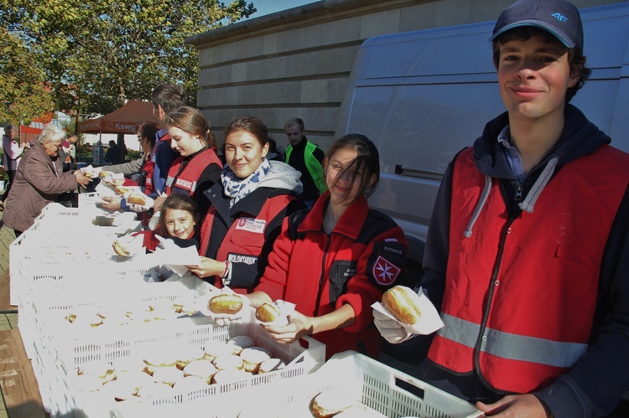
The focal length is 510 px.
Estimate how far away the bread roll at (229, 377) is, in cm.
176.8
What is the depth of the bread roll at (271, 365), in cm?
182.9
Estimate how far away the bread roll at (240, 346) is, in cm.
205.7
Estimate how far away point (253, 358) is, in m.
1.892
